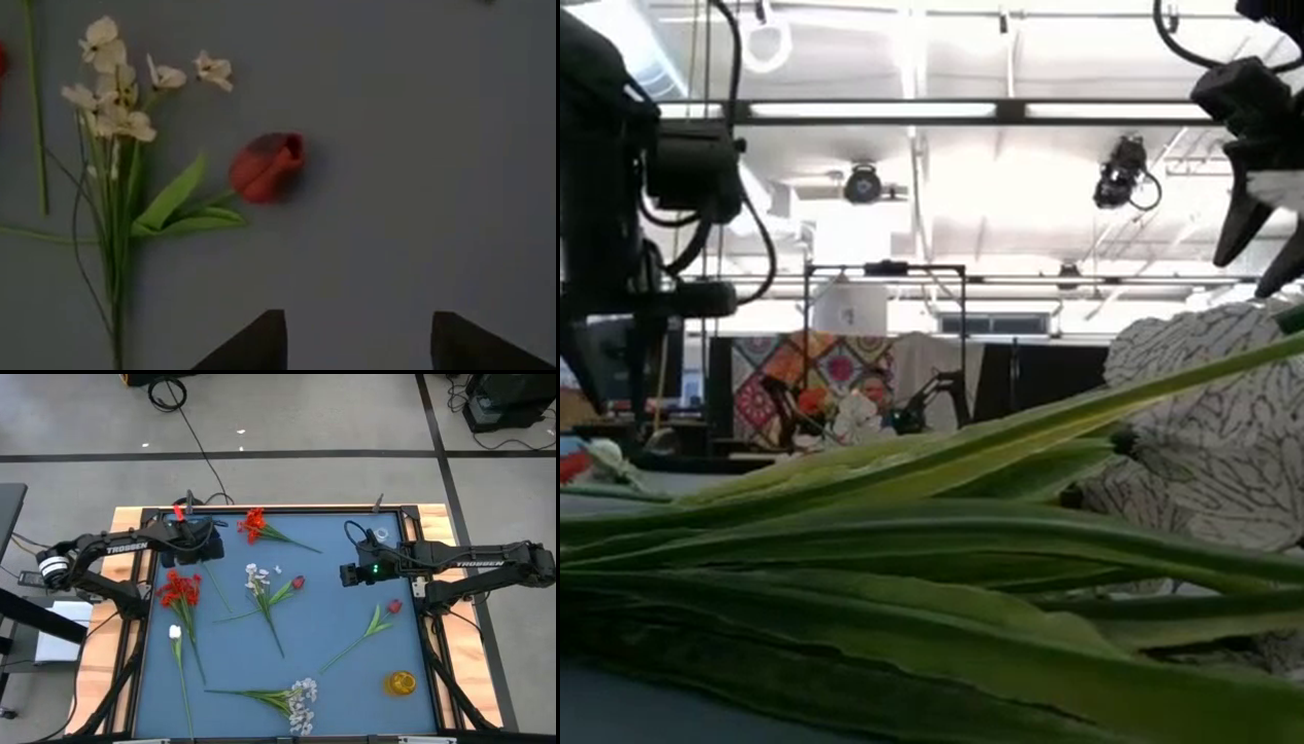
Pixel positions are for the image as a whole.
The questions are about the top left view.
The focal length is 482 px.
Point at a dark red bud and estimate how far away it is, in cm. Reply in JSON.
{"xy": [267, 167], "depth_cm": 25.7}
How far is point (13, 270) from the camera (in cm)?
41.0
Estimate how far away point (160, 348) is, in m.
0.325
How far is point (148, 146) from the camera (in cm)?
33.9
